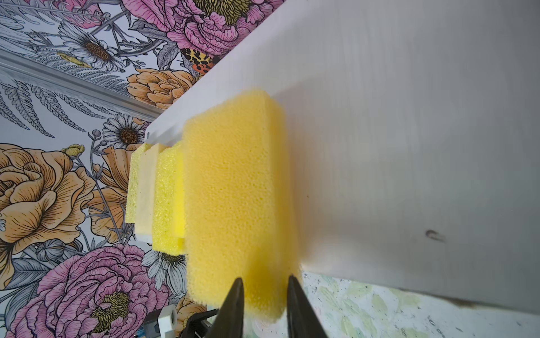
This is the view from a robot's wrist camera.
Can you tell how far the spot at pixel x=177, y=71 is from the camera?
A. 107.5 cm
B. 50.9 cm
B.
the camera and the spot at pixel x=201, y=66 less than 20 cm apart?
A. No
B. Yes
A.
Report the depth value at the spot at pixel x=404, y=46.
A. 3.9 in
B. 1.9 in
A.
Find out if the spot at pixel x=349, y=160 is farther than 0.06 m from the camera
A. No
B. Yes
B.
